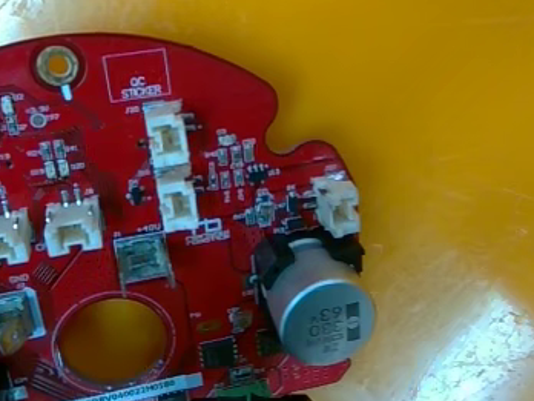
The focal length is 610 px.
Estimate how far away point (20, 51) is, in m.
0.087
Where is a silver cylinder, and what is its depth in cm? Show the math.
Pixel: (316, 309)
Edges: (278, 275), (361, 345)
Apparent span = sqrt((361 - 278)^2 + (345 - 275)^2) = 109 px
True span ≈ 1.7 cm
Distance from the camera = focal length * true span / apparent span = 610 * 1.7 / 109 = 9.5 cm
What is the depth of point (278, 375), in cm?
10.9
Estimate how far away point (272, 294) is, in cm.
9.5
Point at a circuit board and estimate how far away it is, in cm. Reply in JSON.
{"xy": [37, 183], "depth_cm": 9.2}
